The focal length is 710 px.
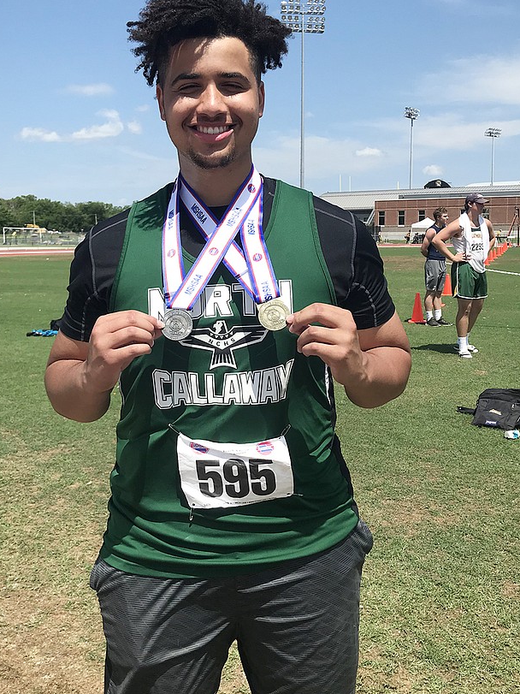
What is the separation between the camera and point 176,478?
1.81 meters

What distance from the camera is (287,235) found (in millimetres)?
1827

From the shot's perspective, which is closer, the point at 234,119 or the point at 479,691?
the point at 234,119

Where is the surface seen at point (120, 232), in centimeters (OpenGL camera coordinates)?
(-37, 31, -188)

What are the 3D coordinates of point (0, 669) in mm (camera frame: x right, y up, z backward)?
(-1186, -1472, -3244)

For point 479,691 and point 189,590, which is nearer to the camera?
point 189,590

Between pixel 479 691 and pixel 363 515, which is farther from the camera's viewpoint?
pixel 363 515

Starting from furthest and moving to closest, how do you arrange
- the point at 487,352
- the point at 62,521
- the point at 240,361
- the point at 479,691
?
the point at 487,352 → the point at 62,521 → the point at 479,691 → the point at 240,361

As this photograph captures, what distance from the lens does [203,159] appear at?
1.85 m

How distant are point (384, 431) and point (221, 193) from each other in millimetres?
5252

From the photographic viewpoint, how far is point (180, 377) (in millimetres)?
1775

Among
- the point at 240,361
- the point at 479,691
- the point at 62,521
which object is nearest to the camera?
the point at 240,361

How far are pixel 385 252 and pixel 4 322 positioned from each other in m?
35.3

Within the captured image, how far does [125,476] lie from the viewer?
1.87 meters

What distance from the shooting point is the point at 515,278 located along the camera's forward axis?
84.1ft

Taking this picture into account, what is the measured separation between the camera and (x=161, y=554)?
70.7 inches

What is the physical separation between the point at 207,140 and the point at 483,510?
390 centimetres

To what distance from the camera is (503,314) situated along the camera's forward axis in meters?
15.5

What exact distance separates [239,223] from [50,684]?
2.40 metres

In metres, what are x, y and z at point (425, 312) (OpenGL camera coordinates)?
(3.32, 0.69, -14.42)

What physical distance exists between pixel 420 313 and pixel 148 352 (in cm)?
1339

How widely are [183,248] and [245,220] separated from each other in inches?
7.0

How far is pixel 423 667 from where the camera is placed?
10.7 feet
